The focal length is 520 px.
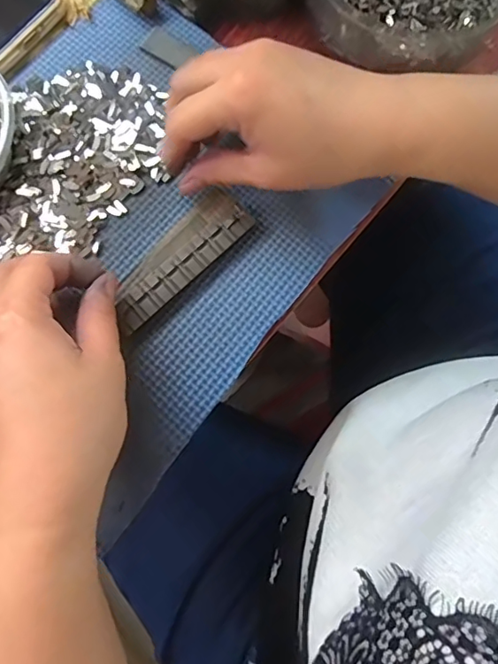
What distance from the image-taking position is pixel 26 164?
295 mm

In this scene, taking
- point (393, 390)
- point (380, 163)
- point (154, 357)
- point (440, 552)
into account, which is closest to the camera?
point (440, 552)

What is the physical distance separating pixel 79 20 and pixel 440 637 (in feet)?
1.252

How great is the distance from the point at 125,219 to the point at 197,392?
112 mm

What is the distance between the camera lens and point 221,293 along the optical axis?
0.303m

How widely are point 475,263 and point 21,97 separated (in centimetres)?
36.8

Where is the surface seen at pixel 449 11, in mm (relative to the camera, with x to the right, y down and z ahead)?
(133, -212, 331)

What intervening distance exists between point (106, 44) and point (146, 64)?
0.031 m

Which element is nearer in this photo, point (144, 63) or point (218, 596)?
point (144, 63)

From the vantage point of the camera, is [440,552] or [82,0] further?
[82,0]

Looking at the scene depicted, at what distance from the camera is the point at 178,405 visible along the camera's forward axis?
29.2 centimetres

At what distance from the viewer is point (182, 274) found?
29.3cm

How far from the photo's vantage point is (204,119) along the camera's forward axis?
24.4cm

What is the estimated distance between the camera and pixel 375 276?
0.473 m

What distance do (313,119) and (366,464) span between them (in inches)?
8.26

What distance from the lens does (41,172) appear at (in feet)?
0.968

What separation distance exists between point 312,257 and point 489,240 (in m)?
0.204

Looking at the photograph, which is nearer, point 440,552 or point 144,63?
point 440,552

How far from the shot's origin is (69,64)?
0.320m

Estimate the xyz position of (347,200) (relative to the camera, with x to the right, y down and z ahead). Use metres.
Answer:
(0.060, -0.081, 0.319)

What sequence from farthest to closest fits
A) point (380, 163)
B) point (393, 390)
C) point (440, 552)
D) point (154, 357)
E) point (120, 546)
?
point (120, 546) → point (393, 390) → point (154, 357) → point (380, 163) → point (440, 552)

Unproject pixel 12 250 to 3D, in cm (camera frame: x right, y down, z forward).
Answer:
(-13.8, -4.8, 29.6)

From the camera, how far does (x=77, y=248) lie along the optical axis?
0.980 feet
